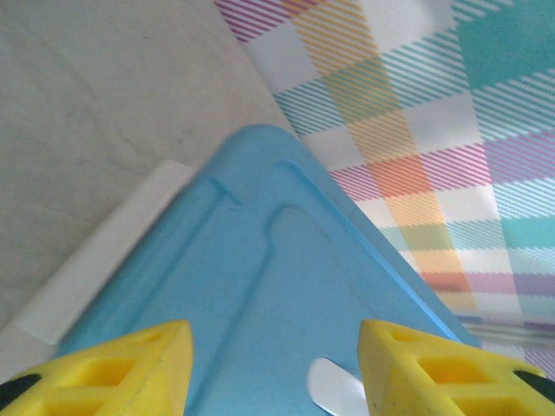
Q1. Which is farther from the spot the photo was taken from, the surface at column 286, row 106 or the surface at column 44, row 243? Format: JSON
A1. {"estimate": "surface at column 286, row 106"}

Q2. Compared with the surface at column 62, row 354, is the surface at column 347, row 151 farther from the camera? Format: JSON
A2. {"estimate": true}

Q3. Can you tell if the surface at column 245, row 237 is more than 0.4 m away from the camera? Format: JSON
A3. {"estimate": false}

